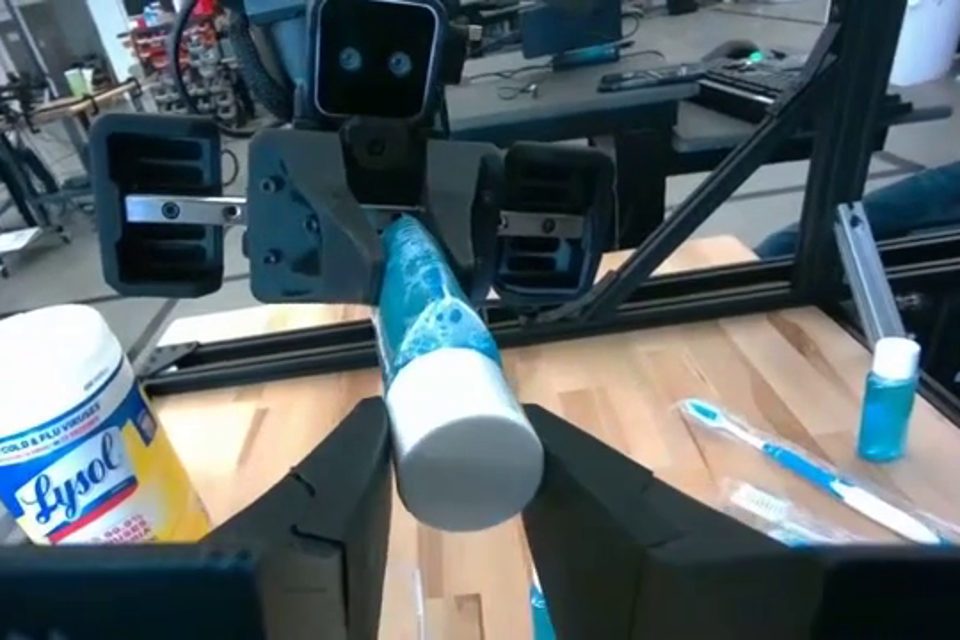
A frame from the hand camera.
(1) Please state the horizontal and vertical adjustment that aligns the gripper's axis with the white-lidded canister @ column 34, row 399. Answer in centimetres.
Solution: The gripper should go 22.5 cm to the left and 9.8 cm down.
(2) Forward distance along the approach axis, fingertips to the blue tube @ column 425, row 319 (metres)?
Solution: Close to 0.014 m.
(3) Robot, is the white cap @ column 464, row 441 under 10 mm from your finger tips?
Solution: Nope.
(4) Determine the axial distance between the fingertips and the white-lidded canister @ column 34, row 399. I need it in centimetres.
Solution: 20.1 cm forward.
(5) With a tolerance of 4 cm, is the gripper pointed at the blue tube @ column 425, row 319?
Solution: Yep.
